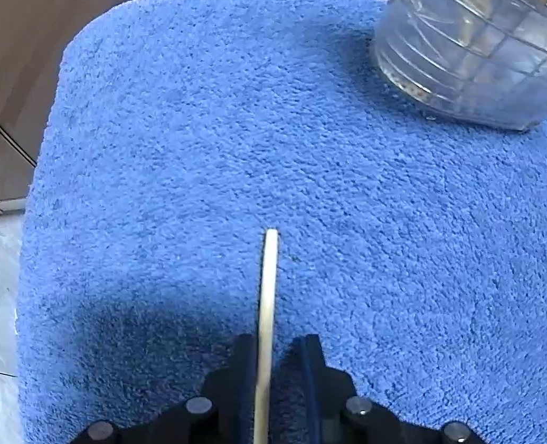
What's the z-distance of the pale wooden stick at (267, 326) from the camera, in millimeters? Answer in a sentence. The pale wooden stick at (267, 326) lies at roughly 122 mm from the camera.
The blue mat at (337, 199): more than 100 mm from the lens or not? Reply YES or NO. YES.
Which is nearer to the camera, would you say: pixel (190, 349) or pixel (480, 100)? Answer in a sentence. Between pixel (190, 349) and pixel (480, 100), the one closer to the camera is pixel (190, 349).
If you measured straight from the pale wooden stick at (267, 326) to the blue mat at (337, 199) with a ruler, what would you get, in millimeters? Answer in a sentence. A string stretched from the pale wooden stick at (267, 326) to the blue mat at (337, 199) would measure 63 mm.
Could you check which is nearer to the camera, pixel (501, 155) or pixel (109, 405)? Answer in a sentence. From the camera's viewpoint, the closer of pixel (501, 155) and pixel (109, 405) is pixel (109, 405).
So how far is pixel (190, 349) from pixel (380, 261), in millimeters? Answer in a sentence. The estimated distance from pixel (380, 261) to pixel (190, 349) is 88 mm.
